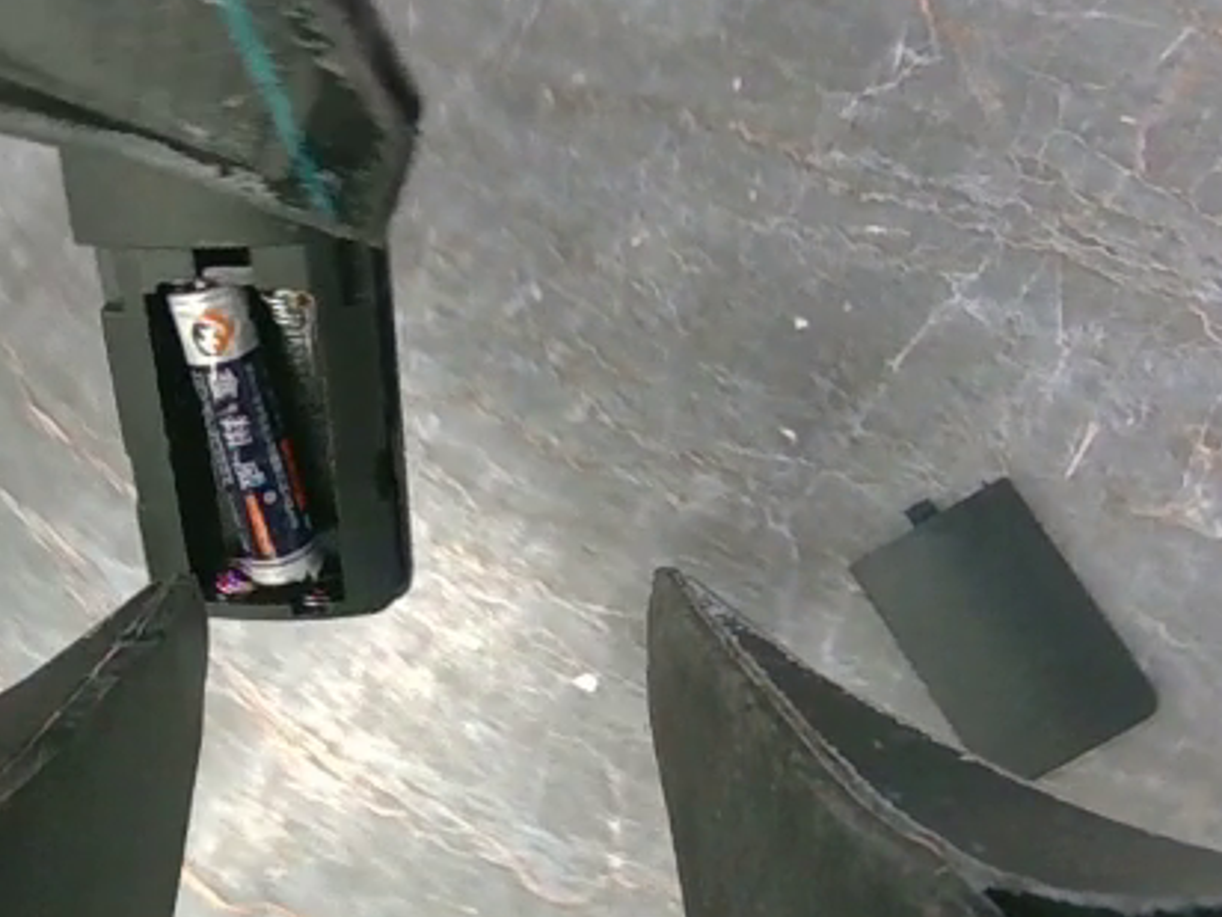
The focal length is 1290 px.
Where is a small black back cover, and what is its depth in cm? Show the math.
Position in the image: (1003, 624)
Endpoints: (917, 503), (1083, 752)
Size in the image = √((1083 - 917)² + (752 - 503)²) = 299 px
Real size ≈ 6.0 cm
Distance from the camera = focal length × real size / size in the image = 1290 × 6.0 / 299 = 25.9 cm
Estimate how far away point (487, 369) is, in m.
0.319
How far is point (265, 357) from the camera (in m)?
0.162
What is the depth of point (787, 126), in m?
0.307
